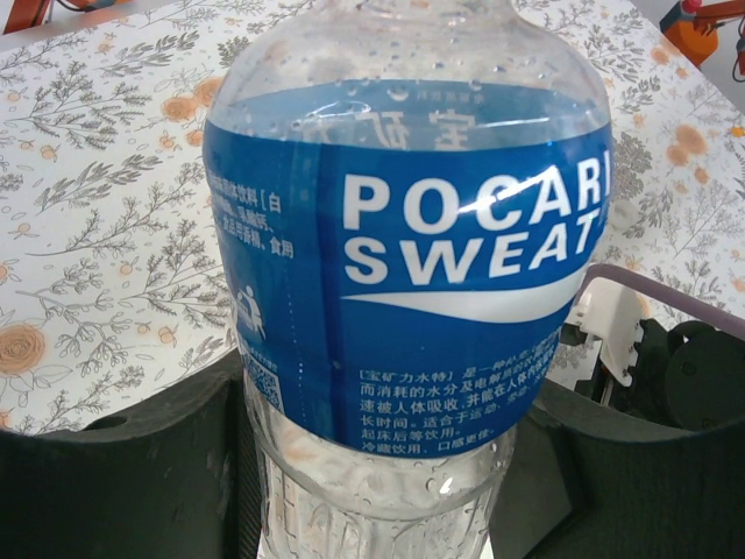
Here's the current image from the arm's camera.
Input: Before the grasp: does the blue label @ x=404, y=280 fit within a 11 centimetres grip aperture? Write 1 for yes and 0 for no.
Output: 1
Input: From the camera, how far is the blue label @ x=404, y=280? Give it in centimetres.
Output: 5.4 centimetres
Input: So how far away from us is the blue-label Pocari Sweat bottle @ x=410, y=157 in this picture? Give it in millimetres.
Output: 50 millimetres
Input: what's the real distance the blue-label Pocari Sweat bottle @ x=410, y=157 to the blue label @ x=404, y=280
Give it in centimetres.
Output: 1.4 centimetres
